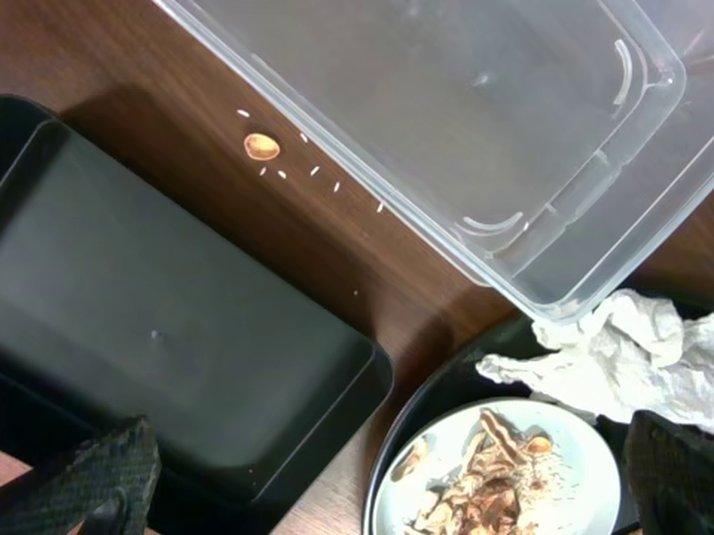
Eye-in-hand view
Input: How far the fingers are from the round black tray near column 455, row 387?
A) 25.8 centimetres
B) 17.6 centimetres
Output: A
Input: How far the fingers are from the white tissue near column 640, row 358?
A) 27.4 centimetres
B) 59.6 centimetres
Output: A
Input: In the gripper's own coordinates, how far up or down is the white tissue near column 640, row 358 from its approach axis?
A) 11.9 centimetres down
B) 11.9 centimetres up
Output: A
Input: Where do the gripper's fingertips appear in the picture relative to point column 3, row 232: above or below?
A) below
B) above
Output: A
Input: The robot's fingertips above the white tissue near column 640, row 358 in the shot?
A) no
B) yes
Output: A
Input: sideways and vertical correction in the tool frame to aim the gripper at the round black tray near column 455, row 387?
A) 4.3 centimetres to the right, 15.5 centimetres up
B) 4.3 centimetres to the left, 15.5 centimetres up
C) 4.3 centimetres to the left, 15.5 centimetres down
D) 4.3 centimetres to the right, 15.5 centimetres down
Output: D
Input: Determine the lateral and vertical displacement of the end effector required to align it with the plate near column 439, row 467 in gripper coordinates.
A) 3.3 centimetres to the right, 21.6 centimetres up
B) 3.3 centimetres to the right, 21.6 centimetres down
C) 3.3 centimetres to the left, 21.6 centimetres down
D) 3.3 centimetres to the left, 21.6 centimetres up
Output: B
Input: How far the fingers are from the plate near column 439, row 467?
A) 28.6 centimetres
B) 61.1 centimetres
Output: A
